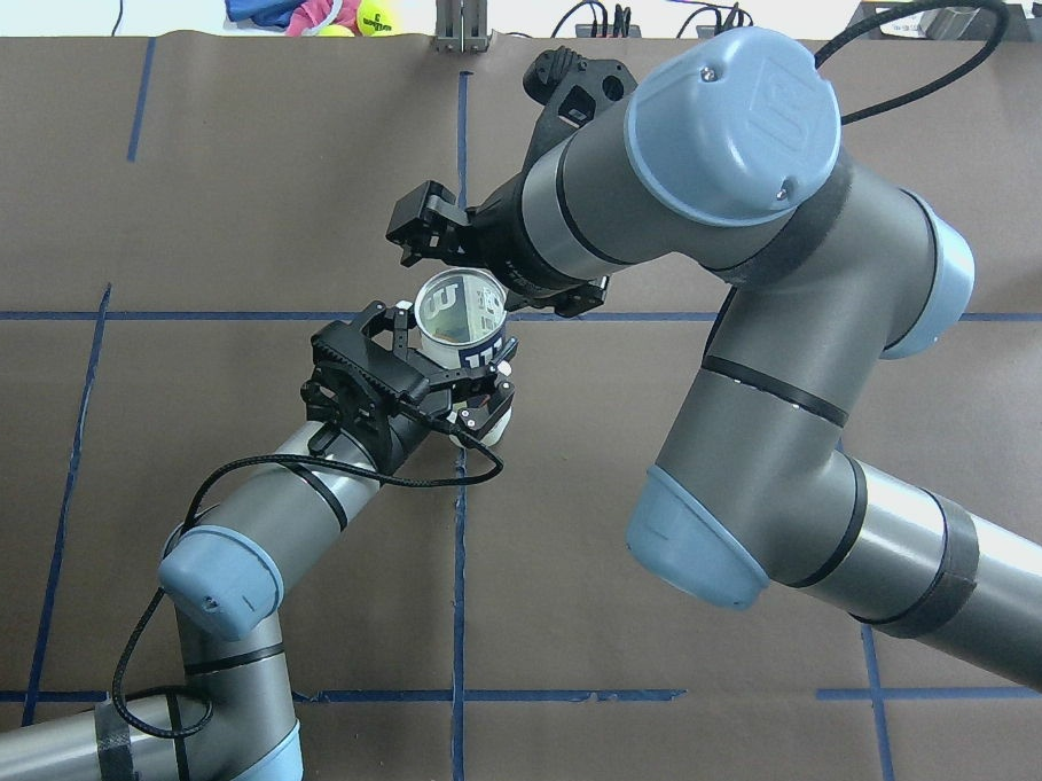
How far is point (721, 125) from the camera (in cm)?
30.2
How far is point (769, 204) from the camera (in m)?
0.320
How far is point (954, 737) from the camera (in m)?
0.747
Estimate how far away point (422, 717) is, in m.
0.750
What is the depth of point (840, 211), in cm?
35.1
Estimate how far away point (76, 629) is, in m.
0.773
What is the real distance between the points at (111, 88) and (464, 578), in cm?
75.5
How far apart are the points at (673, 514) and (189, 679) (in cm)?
40.6
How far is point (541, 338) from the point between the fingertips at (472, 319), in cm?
20.7
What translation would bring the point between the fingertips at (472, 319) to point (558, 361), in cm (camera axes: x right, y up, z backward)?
9.3, -2.5, -18.4
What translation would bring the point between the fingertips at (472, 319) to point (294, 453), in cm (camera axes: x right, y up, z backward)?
-12.3, -10.9, 13.7
